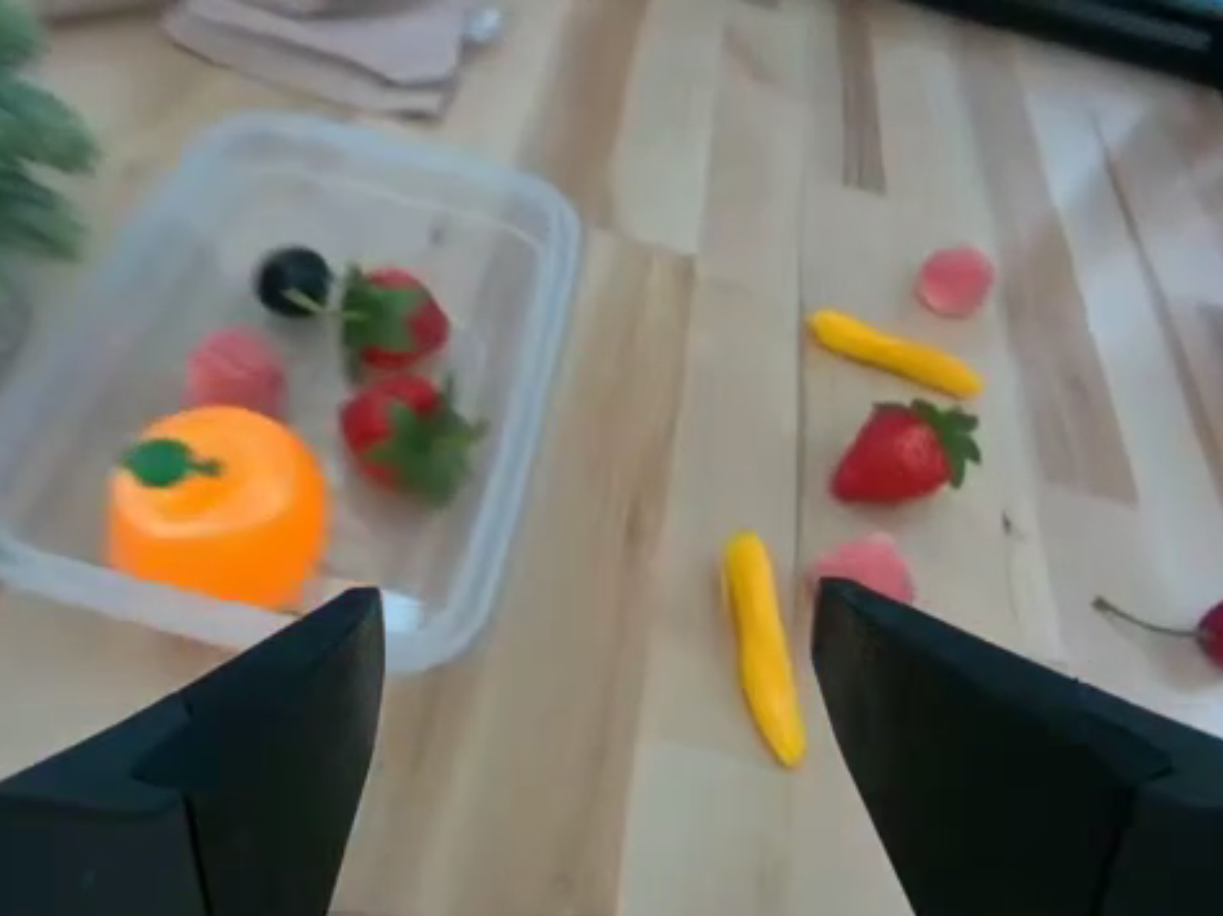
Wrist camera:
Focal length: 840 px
Q: Estimate how far from the lens the orange round toy fruit located at x=218, y=479 is.
A) 60 centimetres
B) 34 centimetres
C) 105 centimetres
D) 20 centimetres
A: D
Q: Jaw opening for the orange round toy fruit located at x=218, y=479?
A) 7 centimetres
B) 10 centimetres
C) 15 centimetres
D) 5 centimetres
A: D
Q: How much is the width of the strawberry located at x=914, y=451?
A) 7 centimetres
B) 4 centimetres
A: B
Q: What's the camera's distance to the tupperware located at x=471, y=231?
A) 10 centimetres
B) 18 centimetres
C) 5 centimetres
D) 33 centimetres
A: D
Q: How long would a straight line from the tupperware located at x=471, y=231 to the strawberry located at x=914, y=451 be?
A) 18 centimetres
B) 39 centimetres
A: A
